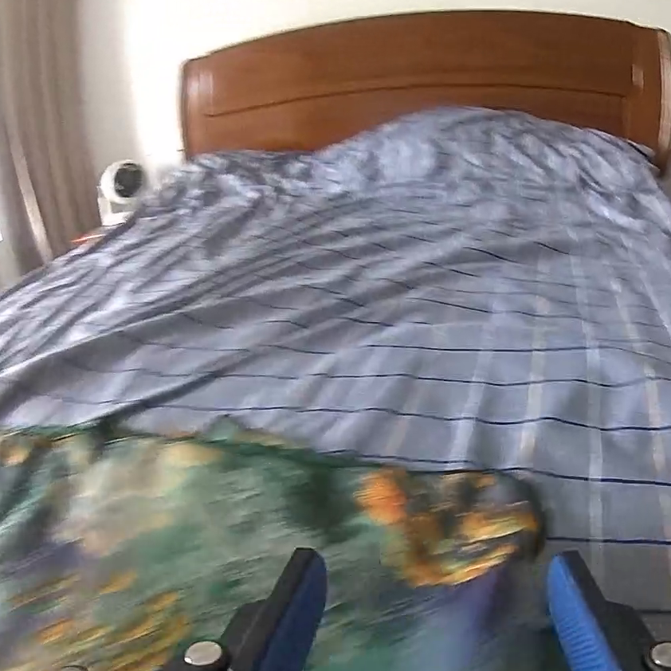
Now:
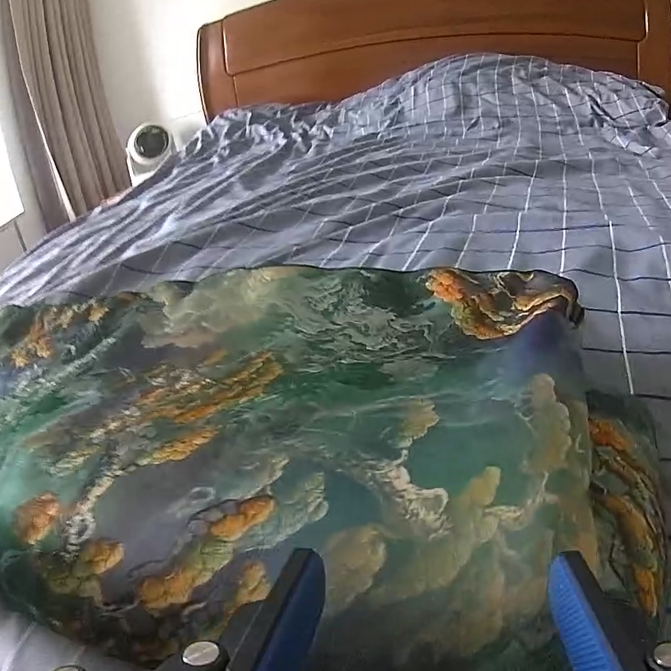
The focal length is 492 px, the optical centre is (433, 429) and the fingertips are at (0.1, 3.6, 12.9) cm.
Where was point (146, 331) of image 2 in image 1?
[56, 510]
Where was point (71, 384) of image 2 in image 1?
out of view
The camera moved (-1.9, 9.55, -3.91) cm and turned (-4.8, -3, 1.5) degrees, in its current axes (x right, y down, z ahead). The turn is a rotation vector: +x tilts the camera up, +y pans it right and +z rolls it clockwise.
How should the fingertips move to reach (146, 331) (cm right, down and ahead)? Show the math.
Same point in image 1: (56, 510)
Lens distortion: too large to triangulate
Depth ≈ 27.2 cm
Right of the camera ≈ -18.4 cm
Down from the camera ≈ -6.3 cm
Offset = (right, down, depth) - fingertips = (-18.4, -6.3, 27.2) - (0.1, 3.6, 12.9) = (-18.5, -9.9, 14.3) cm
Would the fingertips close on that exact spot? no
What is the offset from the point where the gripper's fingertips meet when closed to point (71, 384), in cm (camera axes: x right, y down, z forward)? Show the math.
Same point in image 1: out of view, so can't triangulate
Depth ≈ 22.9 cm
Right of the camera ≈ -21.1 cm
Down from the camera ≈ -2.6 cm
Offset = (right, down, depth) - fingertips = (-21.1, -2.6, 22.9) - (0.1, 3.6, 12.9) = (-21.2, -6.2, 10.0) cm
Would the fingertips close on that exact spot? no
